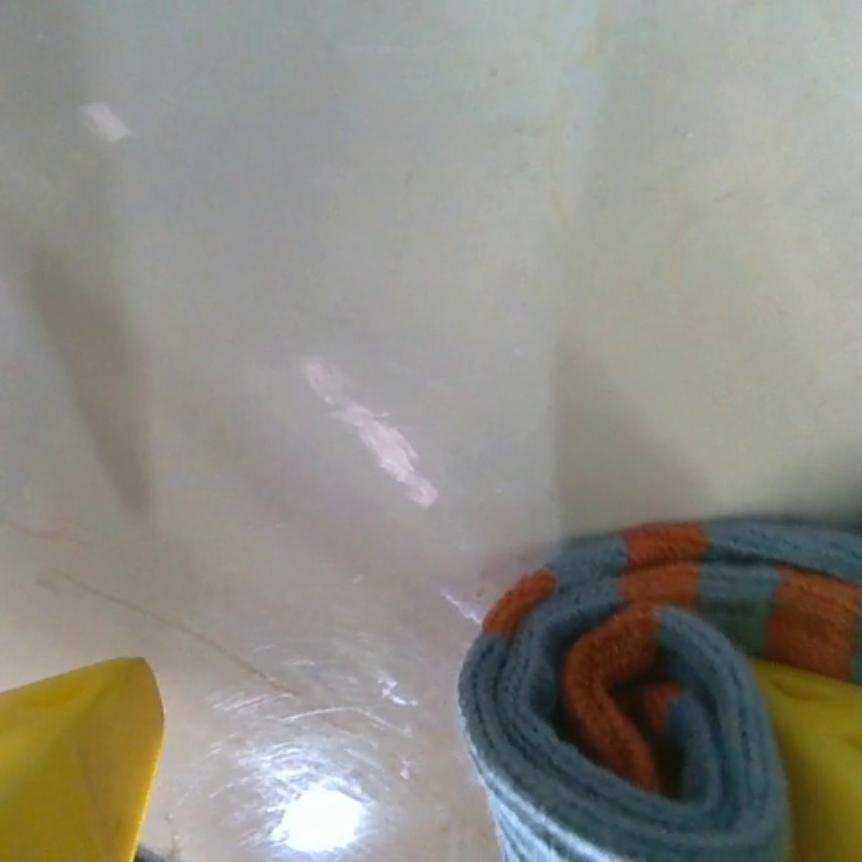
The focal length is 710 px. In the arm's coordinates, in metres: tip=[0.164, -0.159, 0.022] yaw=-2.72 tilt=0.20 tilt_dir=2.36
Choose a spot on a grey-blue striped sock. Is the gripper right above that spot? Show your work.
Grey-blue striped sock: at (627, 721)
Where the gripper would land: (419, 649)
Offset right in the image ≈ 0.021 m
Offset up in the image ≈ 0.011 m (measured in the arm's xy plane; from this camera angle, the point appears below the landing spot)
Image right, in the arm's axes = (cos(yaw), sin(yaw)) = (cos(-2.72), sin(-2.72)) = (-0.912, -0.409)
Image up, in the arm's axes = (-sin(yaw), cos(yaw)) = (0.409, -0.912)
Move = offset right × image right + offset up × image up = 0.021 × (-0.912, -0.409) + 0.011 × (0.409, -0.912) = (-0.015, -0.019) m
New position = tip + move = (0.164, -0.159) + (-0.015, -0.019) = (0.149, -0.178) m
Distance to move = √((-0.015)² + (-0.019)²) = 0.024 m
Lined up (within 0.02 m)? 0.024 ≥ 0.02, so no
